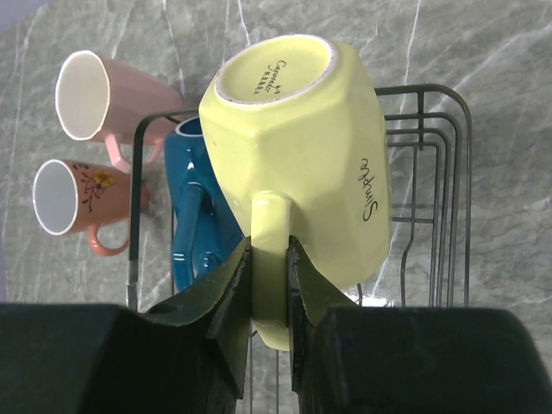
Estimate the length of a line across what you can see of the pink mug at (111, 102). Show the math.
True span: about 8.3 cm
Opposite edges: (86, 140), (134, 69)
Apparent span = sqrt((134 - 86)^2 + (140 - 69)^2) = 86 px
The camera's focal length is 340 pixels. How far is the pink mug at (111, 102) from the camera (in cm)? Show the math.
Depth = focal length * true span / apparent span = 340 * 8.3 / 86 = 32.8 cm
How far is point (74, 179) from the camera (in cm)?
34.2
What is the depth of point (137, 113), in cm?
32.5
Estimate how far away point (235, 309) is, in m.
0.087
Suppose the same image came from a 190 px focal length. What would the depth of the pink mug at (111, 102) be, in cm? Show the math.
Depth = focal length * true span / apparent span = 190 * 8.3 / 86 = 18.3 cm
